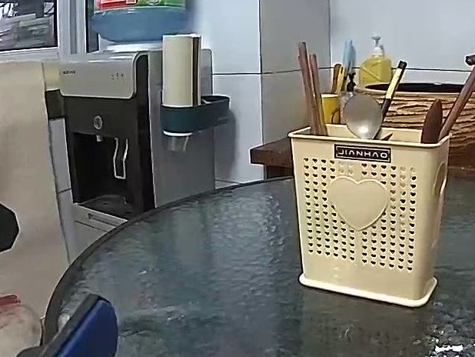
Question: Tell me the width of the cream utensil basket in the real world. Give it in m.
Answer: 0.136 meters, roughly.

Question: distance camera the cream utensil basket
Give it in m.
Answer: The cream utensil basket sits about 0.421 meters away.

